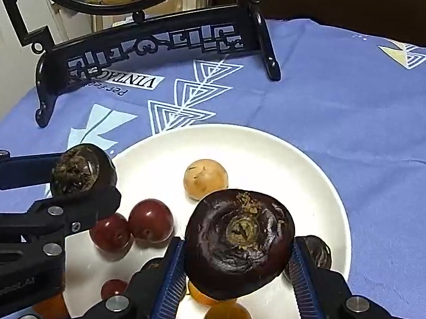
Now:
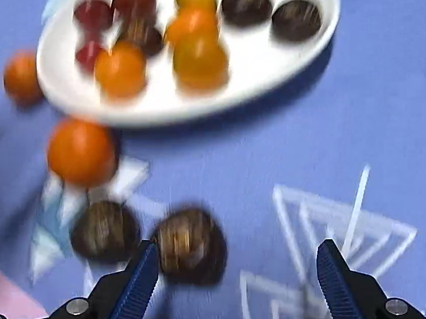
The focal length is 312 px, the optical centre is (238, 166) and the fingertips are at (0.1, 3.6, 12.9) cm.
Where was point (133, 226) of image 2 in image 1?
out of view
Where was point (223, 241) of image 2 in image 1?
out of view
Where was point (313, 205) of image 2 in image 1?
out of view
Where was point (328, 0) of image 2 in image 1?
[339, 226]
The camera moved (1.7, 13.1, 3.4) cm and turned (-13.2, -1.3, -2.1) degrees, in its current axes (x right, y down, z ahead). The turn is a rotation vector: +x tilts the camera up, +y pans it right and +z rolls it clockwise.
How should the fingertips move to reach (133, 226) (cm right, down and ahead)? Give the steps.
Match in image 1: out of view, so can't triangulate
Depth: about 16.3 cm
Right of the camera: about -5.8 cm
Down from the camera: about 3.3 cm
From the fingertips = (right, down, depth) - fingertips = (-5.8, 3.3, 16.3) - (0.1, 3.6, 12.9) = (-5.9, -0.3, 3.4) cm
Between the fingers? no
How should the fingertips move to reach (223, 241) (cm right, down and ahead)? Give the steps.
Match in image 1: out of view, so can't triangulate
Depth: about 15.2 cm
Right of the camera = (x - centre x) * depth / focal length = (223 - 238) * 15.2 / 312 = -0.7 cm
Down from the camera = (y - centre y) * depth / focal length = (241 - 166) * 15.2 / 312 = 3.7 cm
From the fingertips = (right, down, depth) - fingertips = (-0.7, 3.7, 15.2) - (0.1, 3.6, 12.9) = (-0.8, 0.1, 2.3) cm
Between the fingers? no
